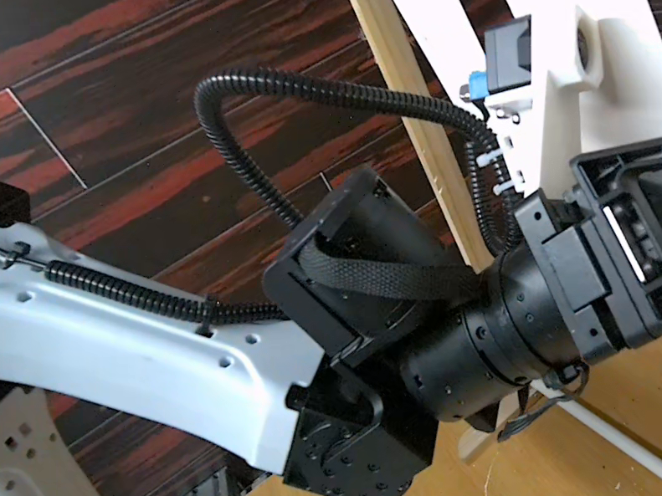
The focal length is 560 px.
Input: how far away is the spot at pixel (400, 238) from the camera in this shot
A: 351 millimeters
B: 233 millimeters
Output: B: 233 millimeters
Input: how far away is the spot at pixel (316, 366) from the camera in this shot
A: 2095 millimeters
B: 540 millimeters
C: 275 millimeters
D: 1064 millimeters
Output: C: 275 millimeters
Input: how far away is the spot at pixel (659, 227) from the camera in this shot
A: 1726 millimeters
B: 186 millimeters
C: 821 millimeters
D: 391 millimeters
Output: B: 186 millimeters
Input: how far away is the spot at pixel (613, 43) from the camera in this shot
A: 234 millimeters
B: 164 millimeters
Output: A: 234 millimeters
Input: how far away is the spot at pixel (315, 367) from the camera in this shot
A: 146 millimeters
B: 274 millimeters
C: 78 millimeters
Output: B: 274 millimeters
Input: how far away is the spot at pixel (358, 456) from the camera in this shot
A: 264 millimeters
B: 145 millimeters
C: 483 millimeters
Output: A: 264 millimeters
